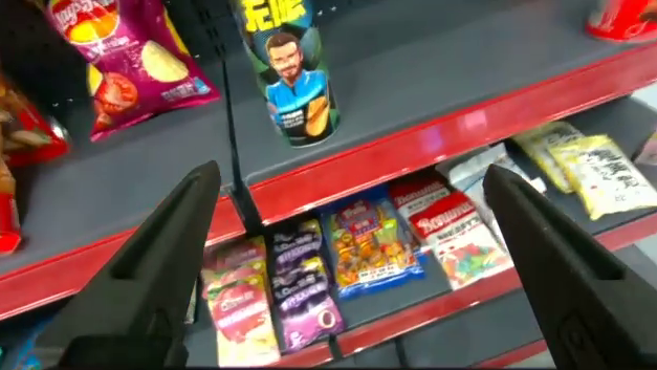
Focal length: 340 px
Question: Is the spot at [620, 202] at a shallower depth than the spot at [392, 151]? True or false?
Answer: False

Question: What's the length of the vector from the spot at [95, 325] to the spot at [619, 81] in mm? Just the number.
Answer: 419

Question: For the spot at [90, 13] and the spot at [647, 210], whose distance to the camera is larger?
Answer: spot at [647, 210]

